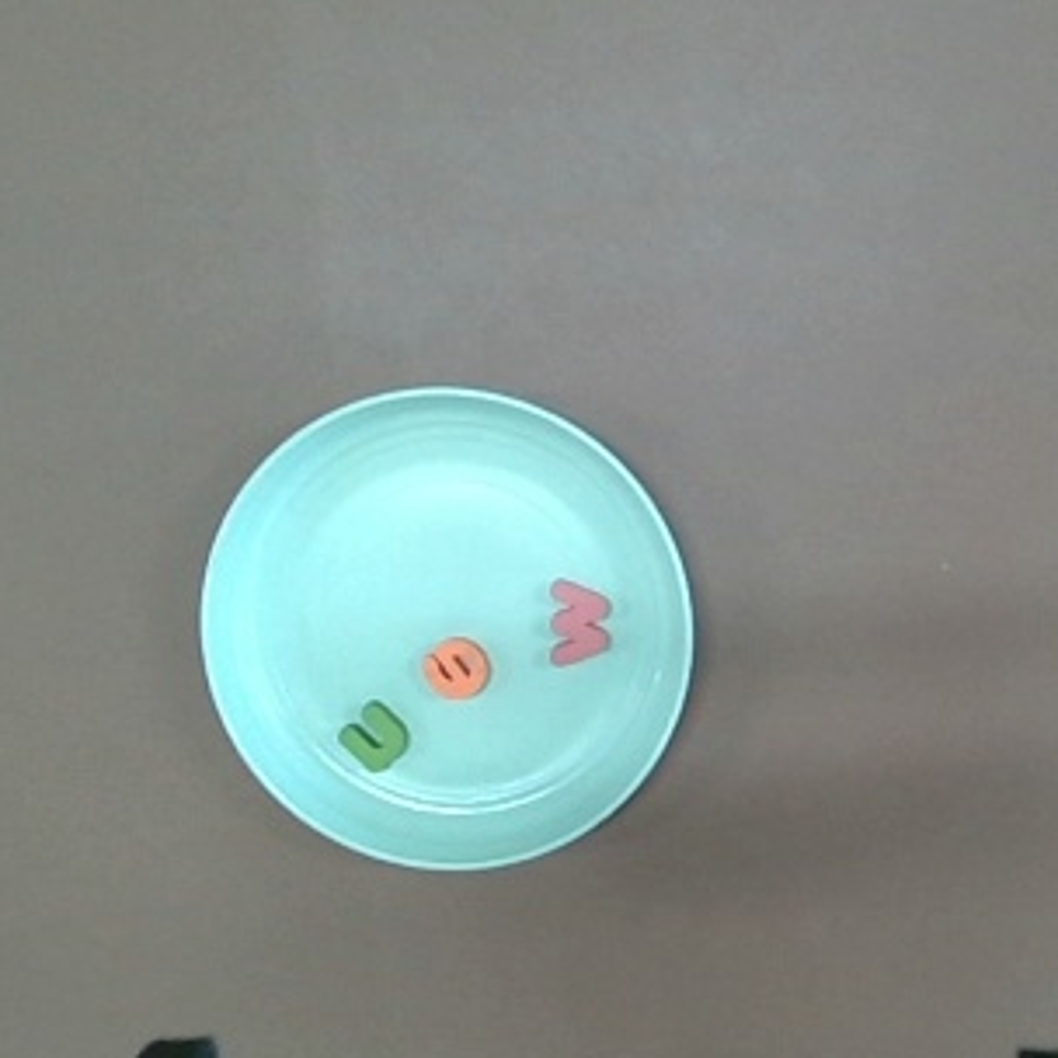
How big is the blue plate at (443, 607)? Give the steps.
Real span ≈ 19.7 cm
Edge pixels: (203, 629), (690, 629)
Span in the image = 690 - 203 = 487 px
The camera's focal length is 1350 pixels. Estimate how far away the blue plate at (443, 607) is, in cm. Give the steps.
Depth = focal length · real span / span in the image = 1350 · 19.7 / 487 = 54.6 cm
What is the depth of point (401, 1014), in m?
0.594
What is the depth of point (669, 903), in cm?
58.6
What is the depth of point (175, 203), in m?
0.541
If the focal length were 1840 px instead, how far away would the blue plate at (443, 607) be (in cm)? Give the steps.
Depth = focal length · real span / span in the image = 1840 · 19.7 / 487 = 74.4 cm
